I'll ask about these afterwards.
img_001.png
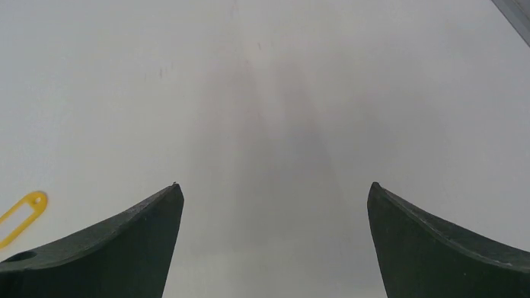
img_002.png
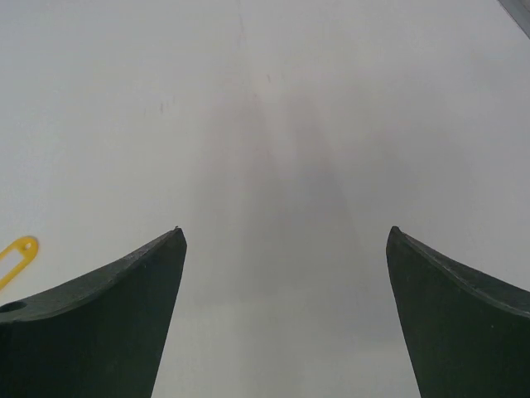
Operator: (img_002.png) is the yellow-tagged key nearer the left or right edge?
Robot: left
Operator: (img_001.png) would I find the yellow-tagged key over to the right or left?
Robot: left
